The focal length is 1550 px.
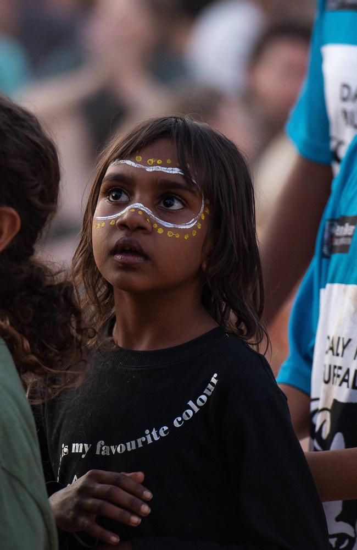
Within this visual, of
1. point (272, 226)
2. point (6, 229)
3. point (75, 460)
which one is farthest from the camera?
point (272, 226)

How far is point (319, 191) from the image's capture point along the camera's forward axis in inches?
201

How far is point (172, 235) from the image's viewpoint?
11.4 ft

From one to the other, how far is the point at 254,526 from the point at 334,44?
200cm

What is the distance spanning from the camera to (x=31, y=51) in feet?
41.7

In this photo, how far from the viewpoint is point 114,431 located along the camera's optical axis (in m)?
3.36

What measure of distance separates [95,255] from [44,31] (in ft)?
30.5

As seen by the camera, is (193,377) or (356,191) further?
(356,191)

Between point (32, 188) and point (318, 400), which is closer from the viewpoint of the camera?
point (32, 188)

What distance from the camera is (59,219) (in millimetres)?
12289

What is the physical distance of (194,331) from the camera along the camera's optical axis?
139 inches

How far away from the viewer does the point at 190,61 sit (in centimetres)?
1290

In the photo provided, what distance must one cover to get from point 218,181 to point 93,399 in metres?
0.58

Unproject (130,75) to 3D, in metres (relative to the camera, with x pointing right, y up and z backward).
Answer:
(-0.40, 1.64, -12.78)

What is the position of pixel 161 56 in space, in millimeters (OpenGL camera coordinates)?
(-143, 1804, -12828)

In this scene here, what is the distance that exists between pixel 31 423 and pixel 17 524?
0.81ft

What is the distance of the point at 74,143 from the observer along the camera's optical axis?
12.7 metres

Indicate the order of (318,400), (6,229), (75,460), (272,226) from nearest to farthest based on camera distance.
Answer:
(6,229) → (75,460) → (318,400) → (272,226)

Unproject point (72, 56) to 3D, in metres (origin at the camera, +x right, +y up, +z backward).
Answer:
(-0.87, 1.79, -12.71)

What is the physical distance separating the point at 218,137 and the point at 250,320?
0.46m

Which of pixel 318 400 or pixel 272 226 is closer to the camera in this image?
pixel 318 400

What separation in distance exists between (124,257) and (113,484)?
539 mm

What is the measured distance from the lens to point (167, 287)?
3.49 meters
